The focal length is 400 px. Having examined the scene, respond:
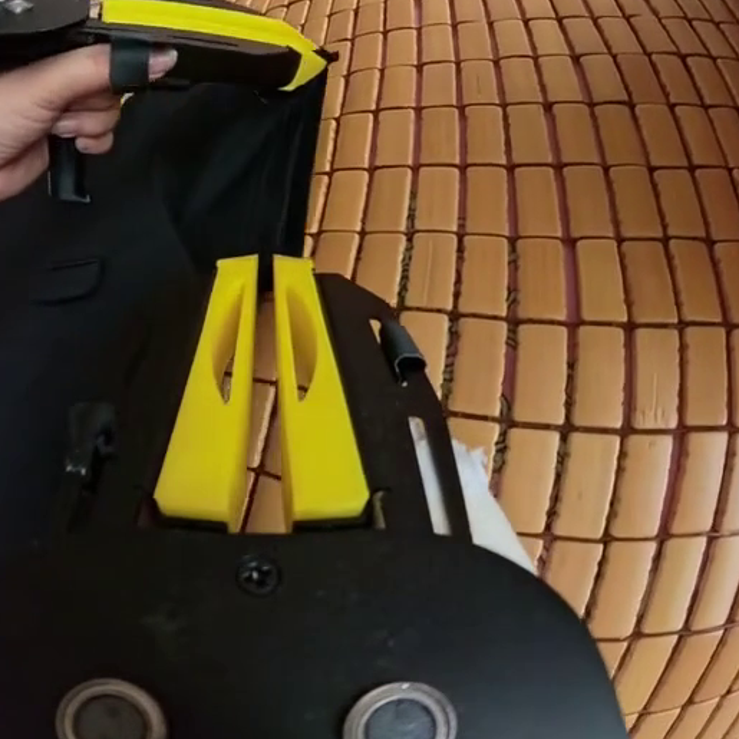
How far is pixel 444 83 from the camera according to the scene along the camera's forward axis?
171 mm

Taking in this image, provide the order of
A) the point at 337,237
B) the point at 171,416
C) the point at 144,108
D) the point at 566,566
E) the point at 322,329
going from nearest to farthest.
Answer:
the point at 171,416, the point at 322,329, the point at 566,566, the point at 337,237, the point at 144,108

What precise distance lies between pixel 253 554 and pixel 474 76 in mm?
216

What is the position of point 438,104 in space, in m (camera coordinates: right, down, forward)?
(0.041, -0.125, 0.170)

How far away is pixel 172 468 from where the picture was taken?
63mm

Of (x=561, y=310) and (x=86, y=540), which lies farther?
(x=561, y=310)

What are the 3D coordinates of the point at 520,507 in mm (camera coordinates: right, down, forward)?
(52, 48, 136)

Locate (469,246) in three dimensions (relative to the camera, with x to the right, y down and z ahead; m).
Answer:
(0.041, -0.047, 0.155)

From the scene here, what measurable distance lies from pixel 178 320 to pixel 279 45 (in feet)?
0.46

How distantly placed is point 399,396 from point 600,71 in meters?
0.20

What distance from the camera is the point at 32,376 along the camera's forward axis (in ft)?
0.66

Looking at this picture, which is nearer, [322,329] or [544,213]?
[322,329]

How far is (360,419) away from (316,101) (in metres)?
0.19

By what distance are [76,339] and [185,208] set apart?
10.7cm

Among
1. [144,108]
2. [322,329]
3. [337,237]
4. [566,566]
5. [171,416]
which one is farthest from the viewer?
[144,108]

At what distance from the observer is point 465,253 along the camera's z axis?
155 mm

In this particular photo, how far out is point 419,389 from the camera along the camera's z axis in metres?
0.09

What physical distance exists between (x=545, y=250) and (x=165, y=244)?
0.626 ft

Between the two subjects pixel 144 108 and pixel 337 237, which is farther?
pixel 144 108

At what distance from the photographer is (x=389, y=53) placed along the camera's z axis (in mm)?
183

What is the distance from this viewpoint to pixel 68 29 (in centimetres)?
7.8

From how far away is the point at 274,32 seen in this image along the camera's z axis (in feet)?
0.43

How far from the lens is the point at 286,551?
5.4cm
